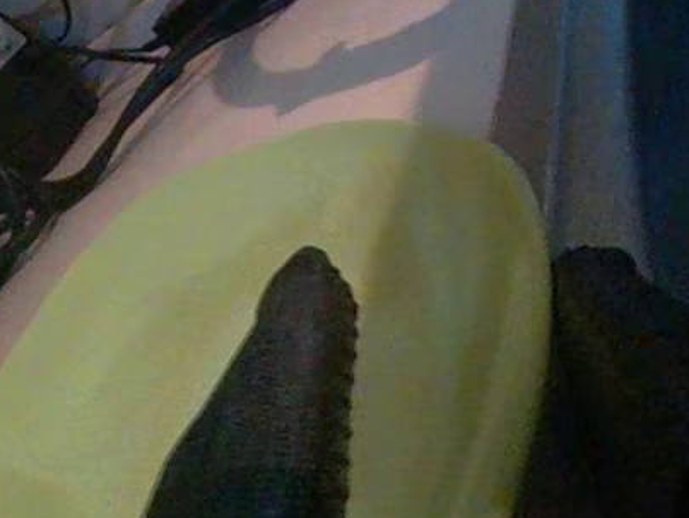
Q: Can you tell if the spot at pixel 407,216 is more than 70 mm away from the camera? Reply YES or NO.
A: YES
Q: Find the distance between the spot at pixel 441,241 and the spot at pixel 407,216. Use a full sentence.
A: The straight-line distance between the spot at pixel 441,241 and the spot at pixel 407,216 is 18 mm.
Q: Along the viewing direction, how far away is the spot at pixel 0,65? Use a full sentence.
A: The range from the camera to the spot at pixel 0,65 is 516 mm.
